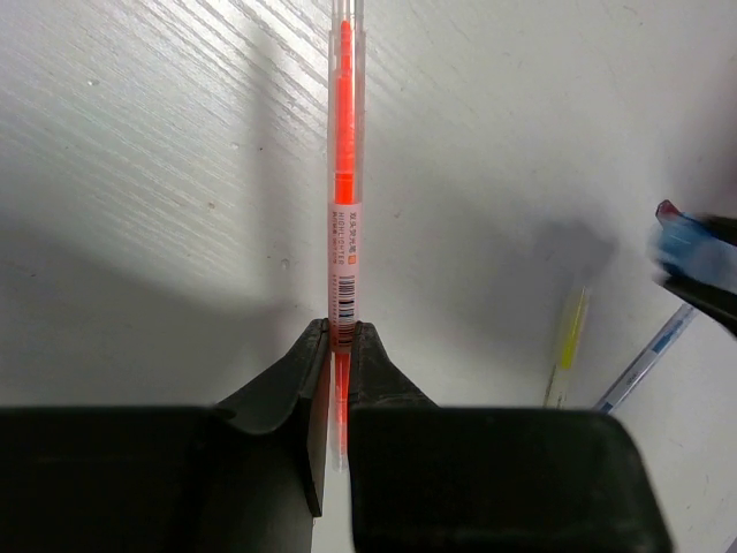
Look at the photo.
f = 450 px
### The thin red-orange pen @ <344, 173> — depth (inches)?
Approx. 5.3 in.

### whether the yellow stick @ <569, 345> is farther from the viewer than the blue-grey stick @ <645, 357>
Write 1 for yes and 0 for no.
0

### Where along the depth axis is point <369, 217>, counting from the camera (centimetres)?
Approx. 17.9 cm.

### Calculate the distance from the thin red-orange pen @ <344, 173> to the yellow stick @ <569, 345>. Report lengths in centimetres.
Approx. 20.0 cm.

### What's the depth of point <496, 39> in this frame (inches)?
Approx. 7.0 in.

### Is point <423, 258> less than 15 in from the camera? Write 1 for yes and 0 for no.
1

